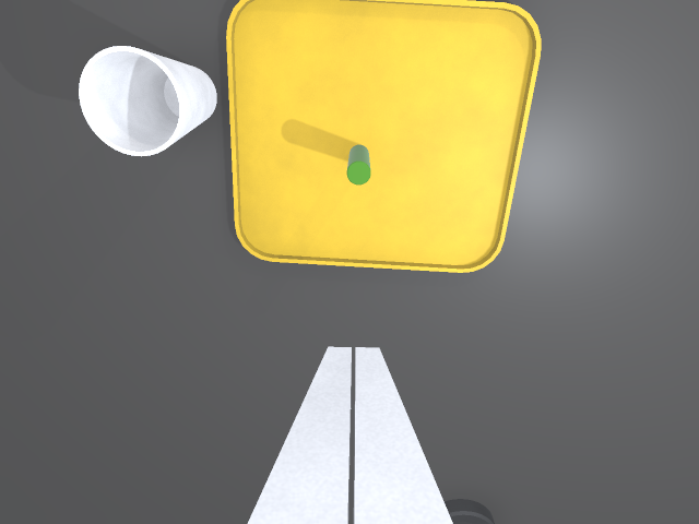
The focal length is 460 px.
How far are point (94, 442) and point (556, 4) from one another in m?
0.662

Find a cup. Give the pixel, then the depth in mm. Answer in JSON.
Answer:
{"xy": [143, 99], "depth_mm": 364}

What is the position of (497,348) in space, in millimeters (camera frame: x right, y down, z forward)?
(158, 93, 490)

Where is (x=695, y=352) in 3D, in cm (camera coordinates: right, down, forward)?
(36.7, 9.6, 48.6)

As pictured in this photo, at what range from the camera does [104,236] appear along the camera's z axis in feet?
1.477

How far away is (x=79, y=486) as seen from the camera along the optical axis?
583mm

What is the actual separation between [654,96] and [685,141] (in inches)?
2.03

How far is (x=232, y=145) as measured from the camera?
1.319 ft

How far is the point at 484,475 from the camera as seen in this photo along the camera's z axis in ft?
1.837

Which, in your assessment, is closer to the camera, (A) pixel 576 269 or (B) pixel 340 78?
(B) pixel 340 78

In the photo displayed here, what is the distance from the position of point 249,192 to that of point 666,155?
0.377 meters

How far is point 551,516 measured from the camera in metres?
0.585

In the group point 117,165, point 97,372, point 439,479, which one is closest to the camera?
point 117,165

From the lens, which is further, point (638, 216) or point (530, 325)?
point (530, 325)

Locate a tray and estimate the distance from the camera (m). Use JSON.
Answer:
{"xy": [388, 99], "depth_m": 0.393}

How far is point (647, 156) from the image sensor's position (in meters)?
0.409

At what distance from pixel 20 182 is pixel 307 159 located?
27.3cm

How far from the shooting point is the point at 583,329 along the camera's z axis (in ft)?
1.569

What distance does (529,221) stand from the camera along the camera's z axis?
43.5 cm

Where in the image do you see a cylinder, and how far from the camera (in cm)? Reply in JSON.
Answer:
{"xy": [358, 165], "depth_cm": 33.4}
